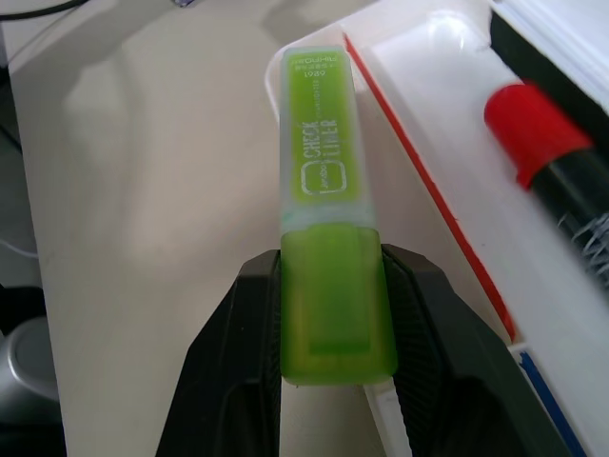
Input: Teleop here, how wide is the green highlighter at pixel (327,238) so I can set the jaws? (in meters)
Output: 0.023
